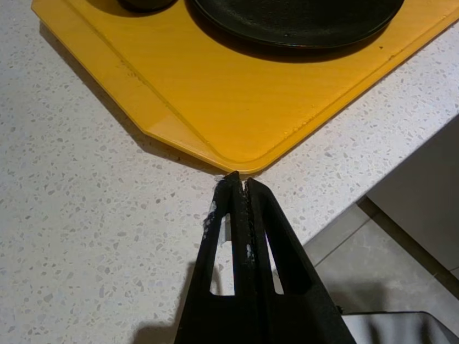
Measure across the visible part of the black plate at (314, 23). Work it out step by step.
Physical size ≈ 15.5 cm
Opposite edges: (213, 23), (387, 23)
Apparent size = 387 − 213 = 174 px
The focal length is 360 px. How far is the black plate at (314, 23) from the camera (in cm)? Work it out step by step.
Distance = focal length × physical size ÷ apparent size = 360 × 15.5 ÷ 174 = 32.1 cm
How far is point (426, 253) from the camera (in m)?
1.129
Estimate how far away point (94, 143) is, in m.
0.286
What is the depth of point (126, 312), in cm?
23.0
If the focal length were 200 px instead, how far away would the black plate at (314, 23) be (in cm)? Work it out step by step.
Distance = focal length × physical size ÷ apparent size = 200 × 15.5 ÷ 174 = 17.8 cm
